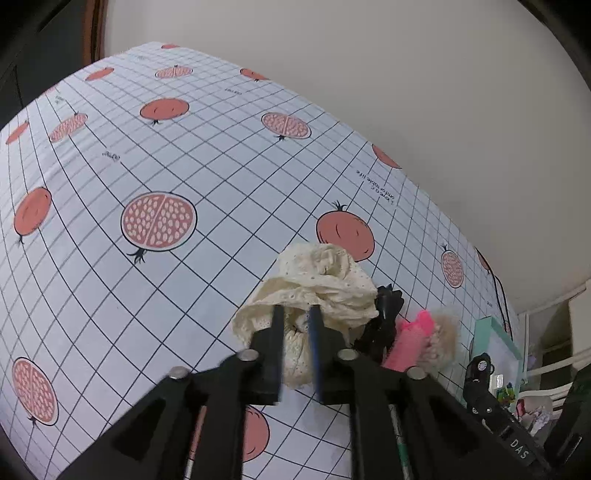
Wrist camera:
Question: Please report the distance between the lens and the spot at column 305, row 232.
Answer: Roughly 0.214 meters from the viewpoint.

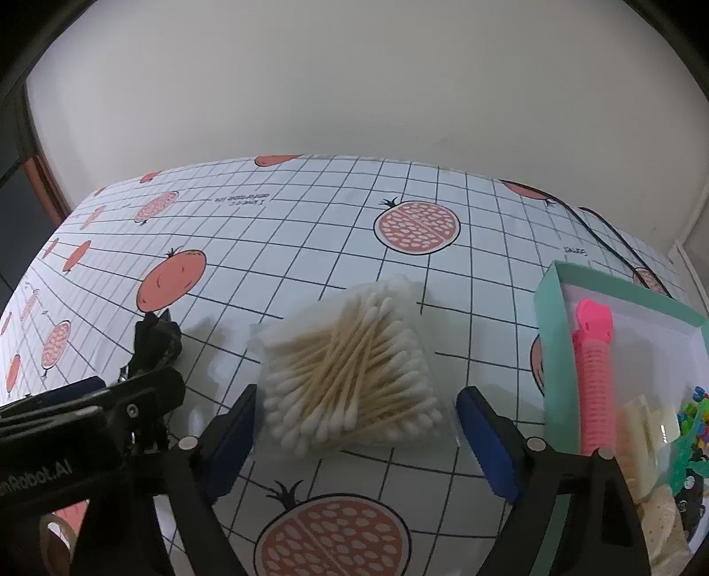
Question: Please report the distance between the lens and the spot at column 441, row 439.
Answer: Roughly 0.109 meters from the viewpoint.

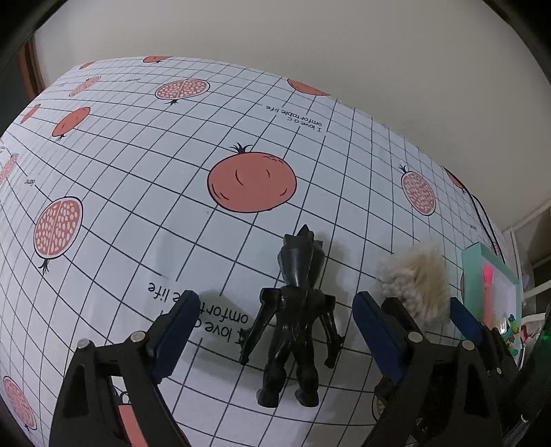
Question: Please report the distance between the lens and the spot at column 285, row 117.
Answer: Roughly 0.205 meters from the viewpoint.

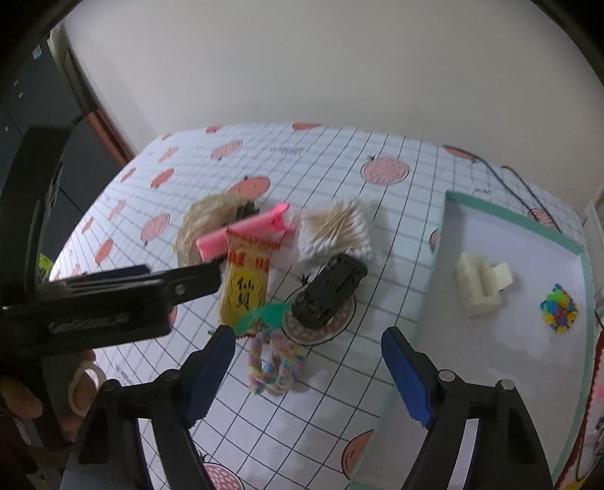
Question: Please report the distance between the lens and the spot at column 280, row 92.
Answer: Roughly 0.427 meters from the viewpoint.

